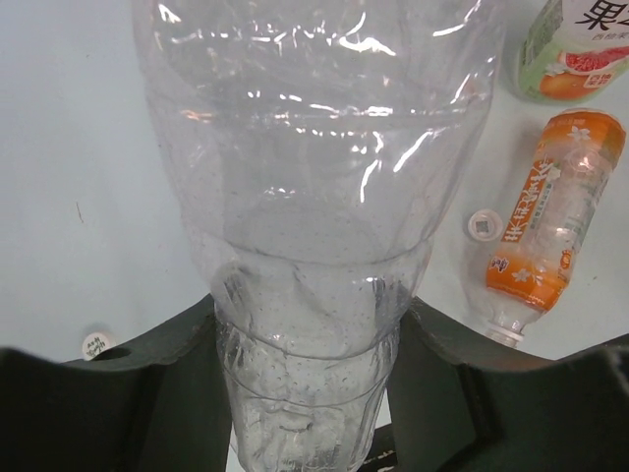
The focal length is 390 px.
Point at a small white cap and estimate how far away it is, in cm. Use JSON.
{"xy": [486, 225], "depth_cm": 37.7}
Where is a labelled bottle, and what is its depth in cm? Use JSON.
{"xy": [580, 147], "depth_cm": 32.2}
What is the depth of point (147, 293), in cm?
40.1
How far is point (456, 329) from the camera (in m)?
0.09
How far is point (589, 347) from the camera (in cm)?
35.3
